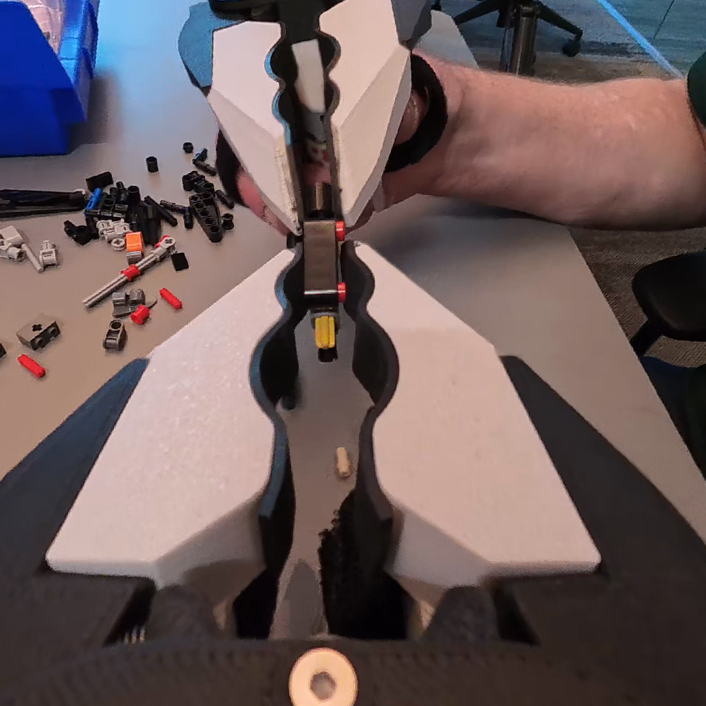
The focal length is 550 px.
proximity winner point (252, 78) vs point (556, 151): Point (252, 78)
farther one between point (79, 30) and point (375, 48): Point (79, 30)
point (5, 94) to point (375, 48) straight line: 26.9 cm
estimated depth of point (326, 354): 13.6 cm
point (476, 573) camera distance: 6.6 cm
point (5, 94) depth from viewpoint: 30.5 cm
